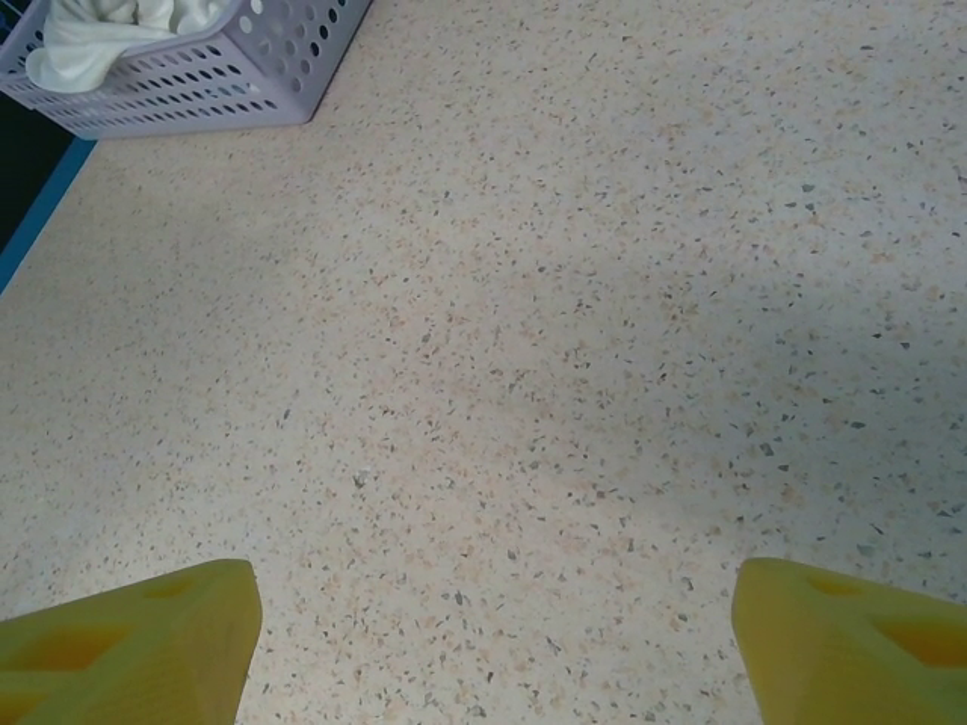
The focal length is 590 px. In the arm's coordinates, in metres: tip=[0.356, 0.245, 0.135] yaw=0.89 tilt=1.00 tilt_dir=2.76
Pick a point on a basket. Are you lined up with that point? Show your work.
Basket: pixel (213, 83)
Spot straight below the gripper: (650, 629)
Error right in the image ≈ -0.228 m
Error up in the image ≈ 0.330 m
Image right, in the arm's axes = (cos(yaw), sin(yaw)) = (cos(0.89), sin(0.89)) = (0.629, 0.777)
Image up, in the arm's axes = (-sin(yaw), cos(yaw)) = (-0.777, 0.629)
Move = error right × image right + error up × image up = -0.228 × (0.629, 0.777) + 0.330 × (-0.777, 0.629) = (-0.400, 0.030) m
Goal = tip + move = (0.356, 0.245) + (-0.400, 0.030) = (-0.044, 0.275) m
Length of the move = √((-0.400)² + 0.030²) = 0.401 m
Lined up (within 0.02 m)? 0.401 ≥ 0.02, so no
